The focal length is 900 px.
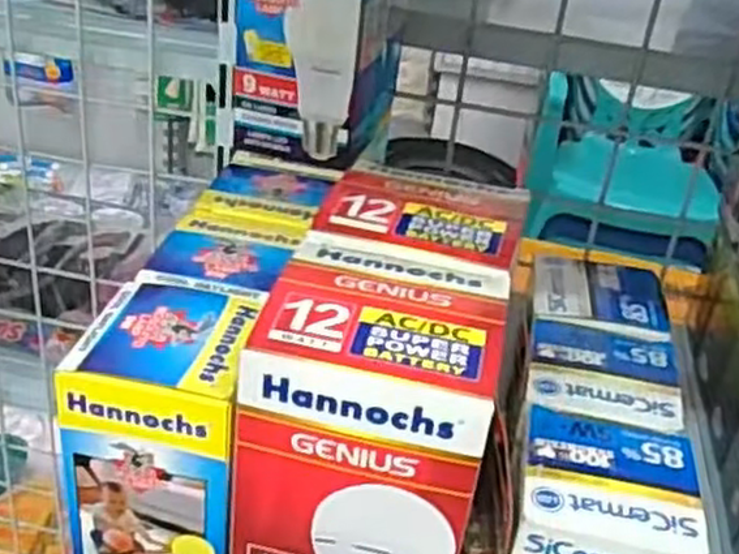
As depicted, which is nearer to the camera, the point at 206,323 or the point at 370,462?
the point at 370,462

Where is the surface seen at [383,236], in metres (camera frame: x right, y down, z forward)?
(0.005, -0.016, 0.353)

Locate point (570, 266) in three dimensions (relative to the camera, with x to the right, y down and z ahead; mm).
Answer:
(98, -5, 444)

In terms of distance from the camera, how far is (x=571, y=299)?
41.3 centimetres

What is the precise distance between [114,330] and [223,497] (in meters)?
0.071

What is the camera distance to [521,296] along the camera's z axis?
0.413 metres

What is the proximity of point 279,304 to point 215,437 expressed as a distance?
0.164 ft

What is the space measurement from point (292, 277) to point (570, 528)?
126 millimetres

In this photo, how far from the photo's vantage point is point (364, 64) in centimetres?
44.7

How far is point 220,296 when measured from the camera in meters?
0.346

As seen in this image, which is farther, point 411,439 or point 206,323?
point 206,323

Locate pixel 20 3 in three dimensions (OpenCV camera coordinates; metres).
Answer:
(-0.278, -0.217, 0.713)

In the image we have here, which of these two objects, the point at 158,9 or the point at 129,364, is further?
the point at 158,9

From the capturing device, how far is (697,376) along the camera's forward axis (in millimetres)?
546

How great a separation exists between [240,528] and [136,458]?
0.149 ft

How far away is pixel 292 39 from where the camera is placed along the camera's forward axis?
1.432ft

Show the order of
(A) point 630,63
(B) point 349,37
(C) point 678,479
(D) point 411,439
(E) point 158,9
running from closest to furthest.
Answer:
(D) point 411,439
(C) point 678,479
(B) point 349,37
(A) point 630,63
(E) point 158,9

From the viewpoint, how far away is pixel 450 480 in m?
0.285

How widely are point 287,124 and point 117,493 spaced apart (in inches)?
8.44

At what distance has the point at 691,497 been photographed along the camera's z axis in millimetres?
304

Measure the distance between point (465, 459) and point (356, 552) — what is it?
0.202 feet

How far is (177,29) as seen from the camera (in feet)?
2.398

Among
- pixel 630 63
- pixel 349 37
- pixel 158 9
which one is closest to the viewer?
pixel 349 37
